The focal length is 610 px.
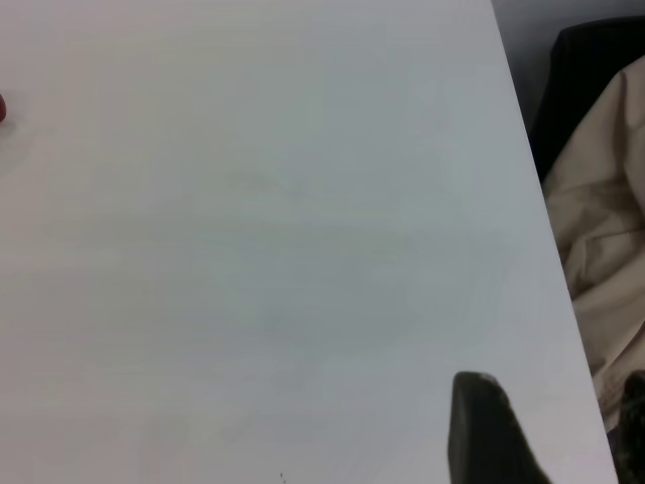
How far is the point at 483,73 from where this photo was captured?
2.028 ft

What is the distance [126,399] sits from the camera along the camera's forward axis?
42.7 cm

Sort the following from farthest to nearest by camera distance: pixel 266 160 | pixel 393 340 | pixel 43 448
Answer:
1. pixel 266 160
2. pixel 393 340
3. pixel 43 448

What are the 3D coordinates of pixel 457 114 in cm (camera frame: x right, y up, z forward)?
(13.4, 12.7, 58.7)

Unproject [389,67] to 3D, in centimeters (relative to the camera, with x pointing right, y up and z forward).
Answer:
(7.2, 17.9, 61.2)

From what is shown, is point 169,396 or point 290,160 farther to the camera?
point 290,160

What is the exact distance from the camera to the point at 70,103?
1.825ft

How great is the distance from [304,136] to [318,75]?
0.08 meters

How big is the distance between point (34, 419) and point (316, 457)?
0.627 ft

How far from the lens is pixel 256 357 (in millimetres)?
449

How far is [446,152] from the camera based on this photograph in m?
0.56

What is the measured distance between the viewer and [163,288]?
0.47 m

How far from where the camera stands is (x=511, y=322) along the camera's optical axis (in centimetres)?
48.1

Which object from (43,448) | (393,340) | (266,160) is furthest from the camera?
(266,160)

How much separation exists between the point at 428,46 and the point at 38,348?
0.46m

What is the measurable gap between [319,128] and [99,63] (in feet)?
0.72

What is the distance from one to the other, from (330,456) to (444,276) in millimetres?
170

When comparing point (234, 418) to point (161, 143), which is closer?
point (234, 418)

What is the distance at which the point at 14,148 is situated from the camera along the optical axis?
0.53 metres

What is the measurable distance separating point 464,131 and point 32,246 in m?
0.39

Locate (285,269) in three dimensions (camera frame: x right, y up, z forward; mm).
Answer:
(-25, -18, 488)

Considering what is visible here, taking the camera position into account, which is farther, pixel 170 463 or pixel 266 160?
pixel 266 160

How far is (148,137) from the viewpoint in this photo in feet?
1.79
